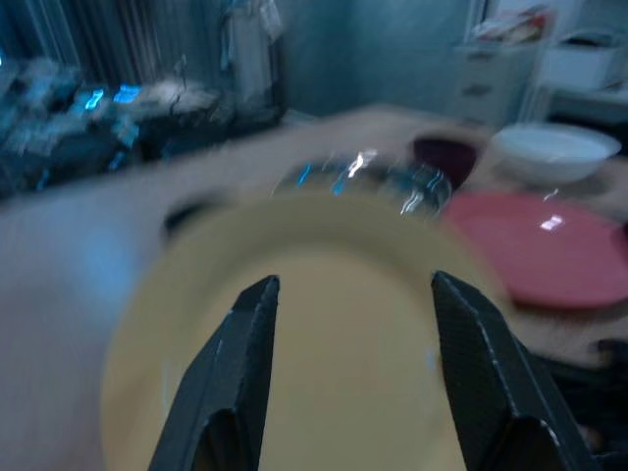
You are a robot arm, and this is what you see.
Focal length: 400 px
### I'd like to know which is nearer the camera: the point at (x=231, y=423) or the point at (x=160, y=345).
point at (x=231, y=423)

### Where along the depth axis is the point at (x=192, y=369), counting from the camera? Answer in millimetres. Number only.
72

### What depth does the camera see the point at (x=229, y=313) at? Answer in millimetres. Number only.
84

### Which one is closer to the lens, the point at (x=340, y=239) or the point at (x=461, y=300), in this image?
point at (x=461, y=300)

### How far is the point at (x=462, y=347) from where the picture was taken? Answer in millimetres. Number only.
84

